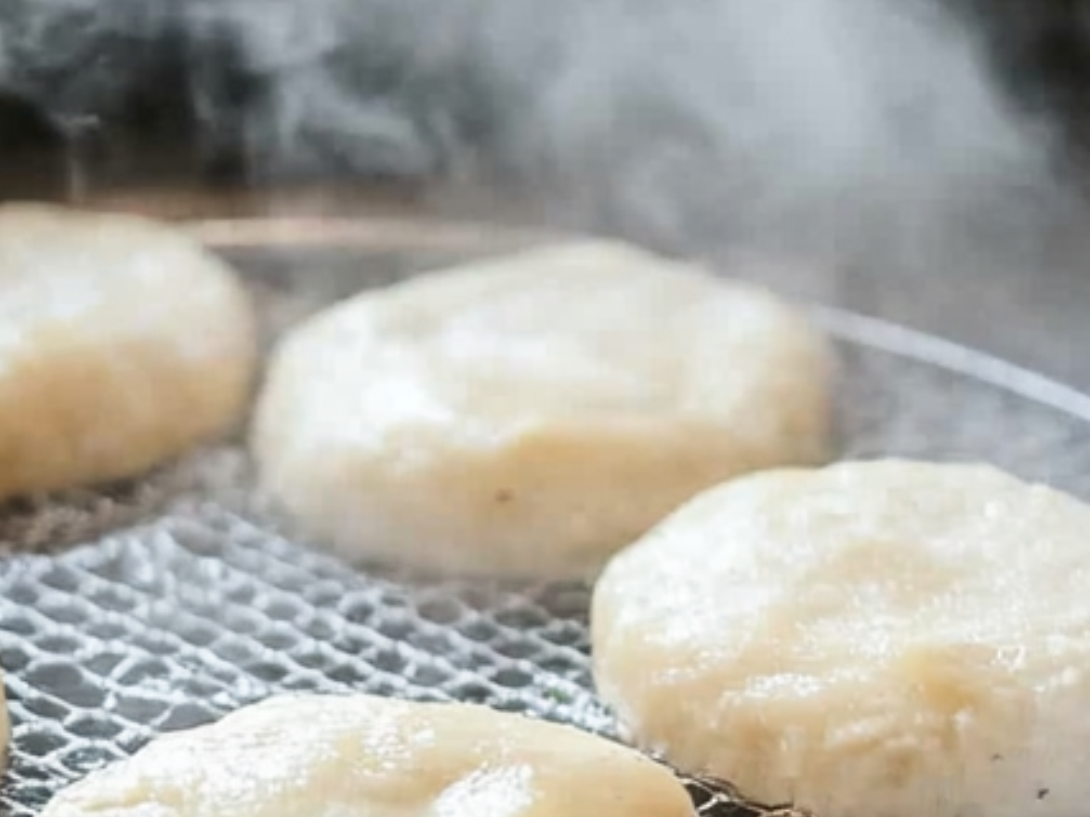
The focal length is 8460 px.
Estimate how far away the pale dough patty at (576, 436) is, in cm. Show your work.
Opposite edges: (251, 414), (831, 414)
Physical size ≈ 6.6 cm
Size in the image = 831 - 251 = 580 px
Depth = focal length · physical size / size in the image = 8460 · 6.6 / 580 = 96.3 cm
